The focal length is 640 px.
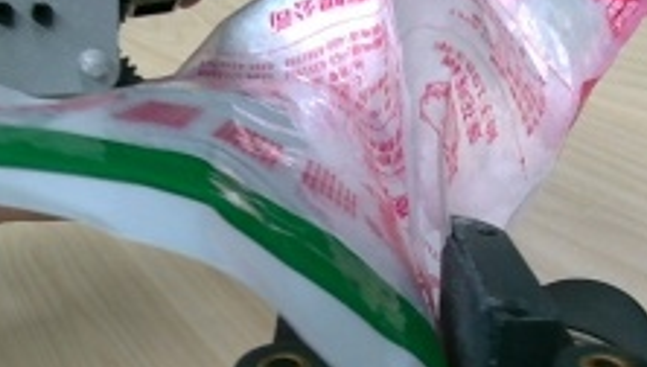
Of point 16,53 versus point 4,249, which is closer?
point 16,53

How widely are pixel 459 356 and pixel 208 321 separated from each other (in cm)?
21.8

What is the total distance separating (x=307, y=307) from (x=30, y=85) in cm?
8.1

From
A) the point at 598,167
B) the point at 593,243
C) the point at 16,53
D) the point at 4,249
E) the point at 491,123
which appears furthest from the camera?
the point at 4,249

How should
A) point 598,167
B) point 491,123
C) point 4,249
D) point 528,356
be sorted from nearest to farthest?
point 528,356 → point 491,123 → point 598,167 → point 4,249

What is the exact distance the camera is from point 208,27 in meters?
0.494

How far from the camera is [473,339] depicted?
0.276 feet

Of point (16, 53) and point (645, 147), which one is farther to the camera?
point (645, 147)

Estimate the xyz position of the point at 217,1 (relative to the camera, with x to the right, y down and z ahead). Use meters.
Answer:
(-0.084, -0.145, 0.522)

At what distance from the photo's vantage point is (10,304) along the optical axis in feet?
1.096

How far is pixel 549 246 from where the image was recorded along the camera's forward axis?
27.0 centimetres

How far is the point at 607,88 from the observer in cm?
33.2

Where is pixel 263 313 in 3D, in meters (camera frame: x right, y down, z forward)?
(-0.027, 0.059, 0.287)

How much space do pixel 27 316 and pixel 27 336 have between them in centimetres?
1.4

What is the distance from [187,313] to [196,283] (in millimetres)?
17

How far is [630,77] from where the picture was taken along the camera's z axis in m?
0.334

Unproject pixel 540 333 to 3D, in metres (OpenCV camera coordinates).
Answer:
(0.027, 0.019, 0.077)

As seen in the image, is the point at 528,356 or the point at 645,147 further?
the point at 645,147

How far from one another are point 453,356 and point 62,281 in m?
0.292

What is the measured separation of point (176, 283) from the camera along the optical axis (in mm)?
314

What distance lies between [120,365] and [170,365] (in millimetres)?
25

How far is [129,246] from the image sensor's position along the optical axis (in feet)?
1.126

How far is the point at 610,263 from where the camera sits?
25.6 centimetres
